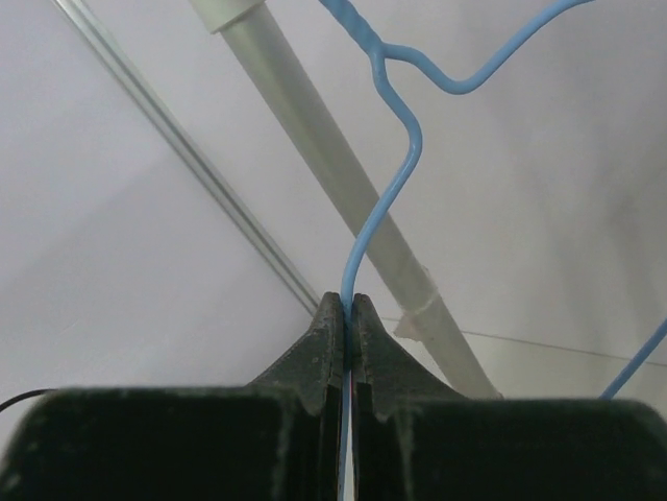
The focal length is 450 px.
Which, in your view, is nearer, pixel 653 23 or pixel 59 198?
pixel 653 23

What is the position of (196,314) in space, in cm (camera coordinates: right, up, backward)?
(-25.0, -11.8, -83.6)

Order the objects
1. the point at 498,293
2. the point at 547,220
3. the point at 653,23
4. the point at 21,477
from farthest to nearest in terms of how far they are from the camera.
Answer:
1. the point at 498,293
2. the point at 547,220
3. the point at 653,23
4. the point at 21,477

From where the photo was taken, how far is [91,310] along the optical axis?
2.400ft

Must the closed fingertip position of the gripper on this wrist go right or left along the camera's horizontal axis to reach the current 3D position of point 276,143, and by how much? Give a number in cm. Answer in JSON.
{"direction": "left", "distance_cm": 8.6}

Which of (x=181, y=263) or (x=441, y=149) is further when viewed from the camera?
(x=181, y=263)

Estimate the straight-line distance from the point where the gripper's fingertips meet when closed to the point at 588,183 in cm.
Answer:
33.2

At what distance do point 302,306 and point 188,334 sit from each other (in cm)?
24.8

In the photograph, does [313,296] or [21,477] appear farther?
[313,296]

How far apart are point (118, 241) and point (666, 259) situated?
29.58 inches

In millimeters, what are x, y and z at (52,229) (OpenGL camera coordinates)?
(-427, 33, -699)

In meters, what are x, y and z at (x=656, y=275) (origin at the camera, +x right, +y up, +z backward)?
(0.305, -0.023, -0.408)

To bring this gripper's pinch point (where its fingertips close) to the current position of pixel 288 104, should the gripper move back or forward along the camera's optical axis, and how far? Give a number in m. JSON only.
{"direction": "forward", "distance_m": 0.029}

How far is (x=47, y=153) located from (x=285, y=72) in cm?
66.9

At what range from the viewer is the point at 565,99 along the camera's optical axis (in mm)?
347

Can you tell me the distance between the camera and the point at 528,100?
0.367 m

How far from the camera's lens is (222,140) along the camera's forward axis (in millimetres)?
741

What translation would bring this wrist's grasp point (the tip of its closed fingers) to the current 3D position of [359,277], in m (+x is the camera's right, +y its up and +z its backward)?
(0.040, -0.029, -0.633)

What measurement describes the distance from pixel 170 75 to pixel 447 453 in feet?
2.518

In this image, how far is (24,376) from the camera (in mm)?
680

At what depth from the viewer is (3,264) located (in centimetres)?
66.4

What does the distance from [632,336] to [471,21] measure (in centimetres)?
37.9

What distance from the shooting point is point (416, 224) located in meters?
0.578

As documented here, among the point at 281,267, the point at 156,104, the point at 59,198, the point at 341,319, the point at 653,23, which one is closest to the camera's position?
the point at 341,319

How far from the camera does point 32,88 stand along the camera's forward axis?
68.1 centimetres

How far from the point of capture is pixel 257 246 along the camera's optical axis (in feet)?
2.932

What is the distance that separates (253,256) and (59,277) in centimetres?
33.0
